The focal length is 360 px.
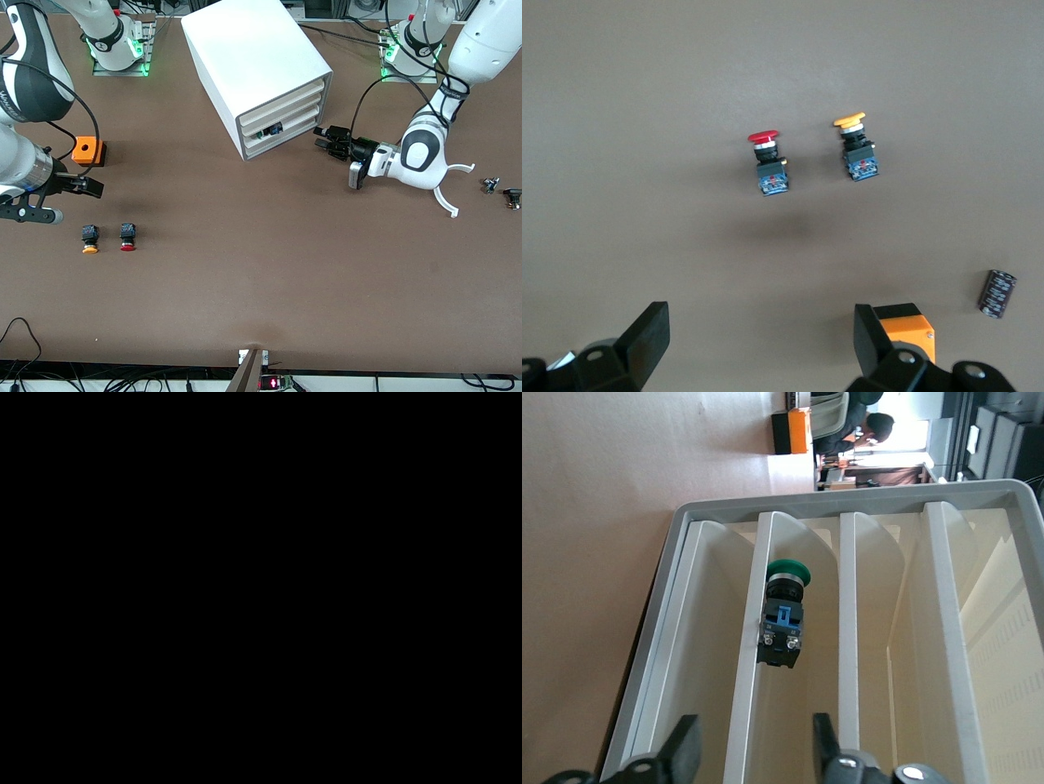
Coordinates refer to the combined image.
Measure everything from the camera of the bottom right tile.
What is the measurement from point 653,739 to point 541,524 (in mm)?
147

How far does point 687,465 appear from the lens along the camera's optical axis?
345 millimetres

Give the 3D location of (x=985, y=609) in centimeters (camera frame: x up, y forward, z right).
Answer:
(-2.0, 33.6, 19.0)

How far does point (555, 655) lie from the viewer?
0.190 metres

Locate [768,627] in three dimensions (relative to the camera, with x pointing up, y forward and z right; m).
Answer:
(-0.027, 0.242, -0.010)

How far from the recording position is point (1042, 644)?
0.235 metres

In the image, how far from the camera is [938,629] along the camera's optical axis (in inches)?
9.44

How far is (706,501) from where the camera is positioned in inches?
12.35

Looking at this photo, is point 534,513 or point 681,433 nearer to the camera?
point 534,513

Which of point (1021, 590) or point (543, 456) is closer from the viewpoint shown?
point (543, 456)

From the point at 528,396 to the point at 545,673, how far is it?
13.7 centimetres

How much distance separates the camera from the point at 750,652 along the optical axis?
0.239 meters

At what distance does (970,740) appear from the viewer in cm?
19.1

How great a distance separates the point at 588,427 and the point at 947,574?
246mm

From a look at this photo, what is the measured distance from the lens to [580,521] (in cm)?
20.9

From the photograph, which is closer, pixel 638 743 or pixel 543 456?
pixel 543 456

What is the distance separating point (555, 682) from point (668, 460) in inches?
7.97
